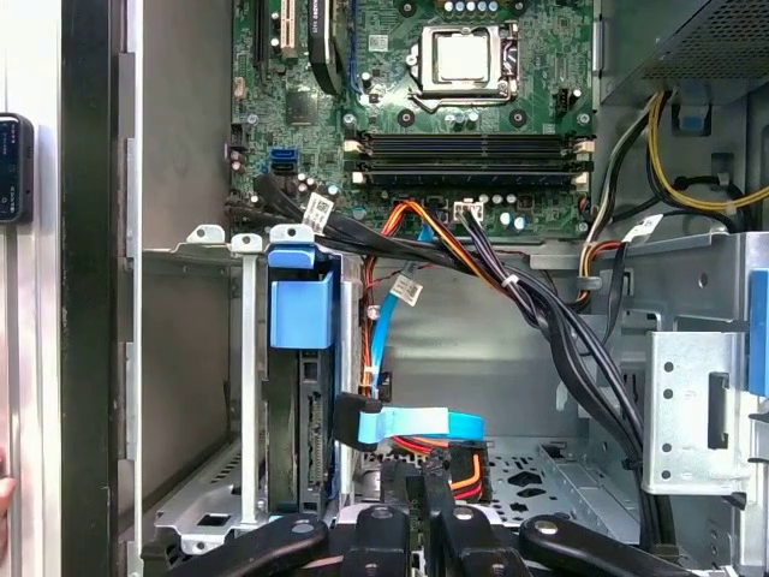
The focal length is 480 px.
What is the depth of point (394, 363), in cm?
34.0
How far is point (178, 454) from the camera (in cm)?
24.8
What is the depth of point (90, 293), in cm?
17.0
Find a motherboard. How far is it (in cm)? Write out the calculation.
Position in the image: (447, 105)
Edges: (232, 120), (592, 120)
Size in the image = 592 - 232 = 360 px
Physical size ≈ 24.3 cm
Distance = focal length × physical size / size in the image = 480 × 24.3 / 360 = 32.4 cm
